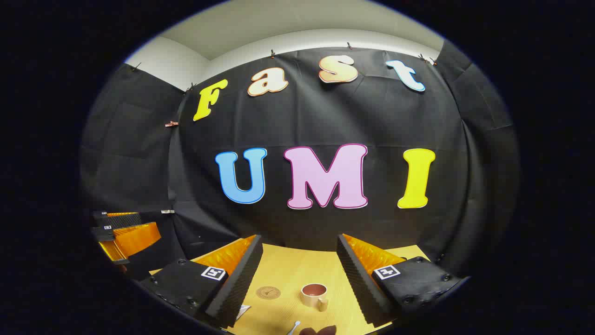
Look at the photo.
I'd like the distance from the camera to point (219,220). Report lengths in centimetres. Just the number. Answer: 78.0
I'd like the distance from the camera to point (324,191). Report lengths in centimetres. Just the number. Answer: 60.7
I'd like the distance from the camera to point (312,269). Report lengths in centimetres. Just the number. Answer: 52.6
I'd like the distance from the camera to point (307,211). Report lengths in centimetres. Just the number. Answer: 63.8
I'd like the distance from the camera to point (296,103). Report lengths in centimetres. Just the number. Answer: 62.2
